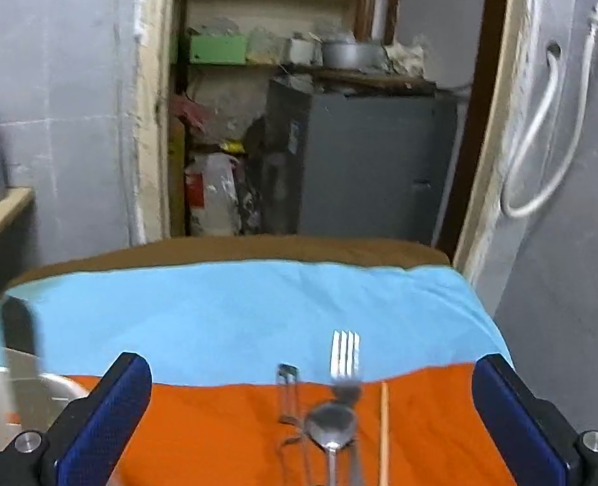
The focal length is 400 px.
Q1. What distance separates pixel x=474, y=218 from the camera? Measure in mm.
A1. The distance between the lens and pixel x=474, y=218 is 884 millimeters.

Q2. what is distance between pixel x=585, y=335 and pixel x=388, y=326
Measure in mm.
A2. In the real scene, pixel x=585, y=335 and pixel x=388, y=326 are separated by 604 millimeters, point to point.

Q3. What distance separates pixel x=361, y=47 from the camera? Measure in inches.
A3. In this image, the depth of pixel x=361, y=47 is roughly 50.8 inches.

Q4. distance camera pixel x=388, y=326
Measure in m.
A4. Pixel x=388, y=326 is at a depth of 0.370 meters.

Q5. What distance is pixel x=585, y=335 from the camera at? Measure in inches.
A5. Pixel x=585, y=335 is at a depth of 26.3 inches.

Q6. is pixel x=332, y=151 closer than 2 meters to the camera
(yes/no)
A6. yes

